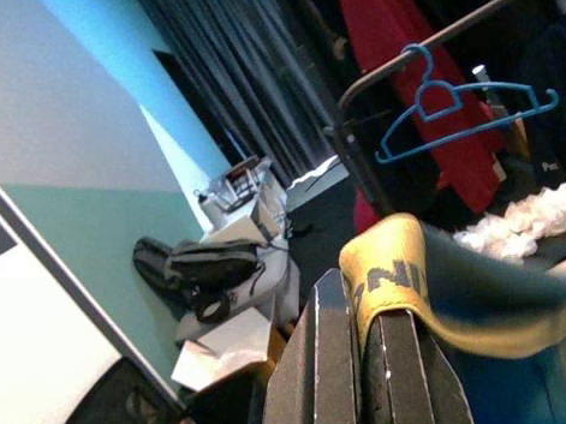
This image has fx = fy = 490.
nearer the camera? pixel (278, 375) or pixel (393, 179)
Pixel (278, 375)

Depth of pixel (381, 376) from the viewer?
69 mm

Pixel (427, 329) closer than pixel (322, 61)? (Y/N)
Y

Can you tell how far pixel (369, 299) is from the camera?
81 mm

How far off is pixel (400, 262) from whoever took this picture?
88 mm

